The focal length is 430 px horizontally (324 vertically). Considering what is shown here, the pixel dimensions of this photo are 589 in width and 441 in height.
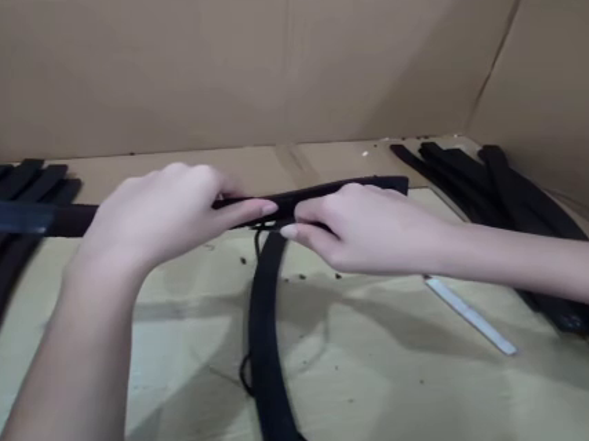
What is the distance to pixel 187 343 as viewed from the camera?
433 mm

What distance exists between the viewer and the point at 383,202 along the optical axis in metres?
0.278

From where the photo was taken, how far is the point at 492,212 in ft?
1.913

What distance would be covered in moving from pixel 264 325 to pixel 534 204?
40.9 cm

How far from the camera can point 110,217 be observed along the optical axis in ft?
0.876

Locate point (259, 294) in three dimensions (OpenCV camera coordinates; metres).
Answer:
(-0.035, 0.092, 0.476)

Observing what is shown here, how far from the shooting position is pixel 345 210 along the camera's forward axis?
281 mm

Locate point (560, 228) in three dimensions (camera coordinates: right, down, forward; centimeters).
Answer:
(33.9, 0.9, 57.2)

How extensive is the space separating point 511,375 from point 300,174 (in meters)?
0.398

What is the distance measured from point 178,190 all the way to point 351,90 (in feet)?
1.644

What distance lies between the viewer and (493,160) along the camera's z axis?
67.3 centimetres

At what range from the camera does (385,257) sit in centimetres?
26.5

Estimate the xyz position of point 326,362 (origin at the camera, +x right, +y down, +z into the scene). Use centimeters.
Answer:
(2.8, 15.6, 43.1)

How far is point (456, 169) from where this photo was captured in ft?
2.159

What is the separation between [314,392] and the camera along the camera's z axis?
0.406 meters

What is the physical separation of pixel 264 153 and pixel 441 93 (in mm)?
343
